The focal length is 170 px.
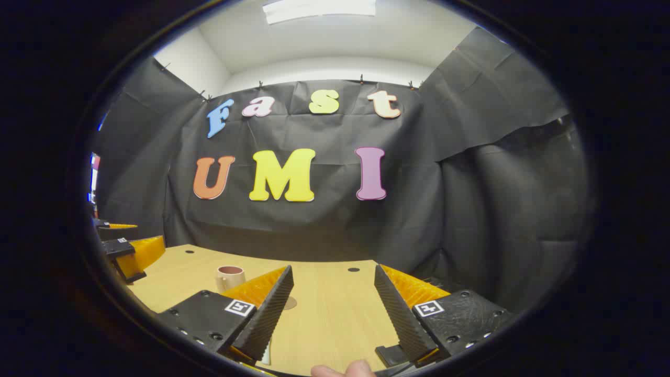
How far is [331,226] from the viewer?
2.633 ft

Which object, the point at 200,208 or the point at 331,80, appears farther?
the point at 331,80

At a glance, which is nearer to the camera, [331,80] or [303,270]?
[303,270]

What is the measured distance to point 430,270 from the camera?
0.732 metres

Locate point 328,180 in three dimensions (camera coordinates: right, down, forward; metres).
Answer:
(-0.043, -0.074, 0.840)

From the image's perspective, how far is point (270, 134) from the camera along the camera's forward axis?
902 millimetres

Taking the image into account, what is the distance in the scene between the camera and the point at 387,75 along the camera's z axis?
132.8 cm

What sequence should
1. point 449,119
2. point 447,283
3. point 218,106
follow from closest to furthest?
point 447,283 < point 449,119 < point 218,106

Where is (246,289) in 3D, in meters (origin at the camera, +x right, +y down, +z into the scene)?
(-0.065, 0.078, 0.088)

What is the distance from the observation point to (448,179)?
75.2 centimetres

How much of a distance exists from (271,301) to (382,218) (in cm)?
78.1

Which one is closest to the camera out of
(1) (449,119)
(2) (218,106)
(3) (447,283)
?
(3) (447,283)

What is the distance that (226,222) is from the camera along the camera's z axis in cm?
76.8

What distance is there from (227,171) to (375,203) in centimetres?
86.5

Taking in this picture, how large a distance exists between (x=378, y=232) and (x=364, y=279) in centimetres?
31.9

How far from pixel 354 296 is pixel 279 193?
2.097 feet

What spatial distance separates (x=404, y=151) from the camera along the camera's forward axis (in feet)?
2.838

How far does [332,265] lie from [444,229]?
0.615 meters

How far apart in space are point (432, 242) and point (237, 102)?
172.9cm

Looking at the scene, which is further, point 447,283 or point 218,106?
point 218,106

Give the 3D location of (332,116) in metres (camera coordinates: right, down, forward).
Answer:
(-0.028, -0.545, 0.952)

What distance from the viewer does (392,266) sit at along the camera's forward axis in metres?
0.769

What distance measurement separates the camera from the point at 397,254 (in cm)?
77.3
